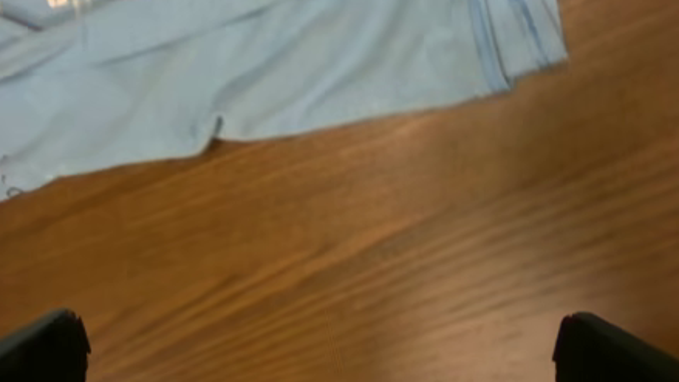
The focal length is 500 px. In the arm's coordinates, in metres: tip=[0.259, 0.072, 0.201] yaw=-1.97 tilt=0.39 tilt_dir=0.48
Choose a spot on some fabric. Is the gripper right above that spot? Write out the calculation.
Fabric: pixel (158, 16)
Going straight down, the gripper lands at: (431, 150)
Gap right in the image ≈ -0.184 m
Gap up in the image ≈ 0.080 m
Image right, in the arm's axes = (cos(yaw), sin(yaw)) = (cos(-1.97), sin(-1.97)) = (-0.389, -0.921)
Image up, in the arm's axes = (-sin(yaw), cos(yaw)) = (0.921, -0.389)
Move = gap right × image right + gap up × image up = -0.184 × (-0.389, -0.921) + 0.080 × (0.921, -0.389) = (0.145, 0.138) m
Target = tip + move = (0.259, 0.072) + (0.145, 0.138) = (0.404, 0.210) m
Distance to move = √(0.145² + 0.138²) = 0.200 m
Lined up (within 0.02 m)? 0.200 ≥ 0.02, so no
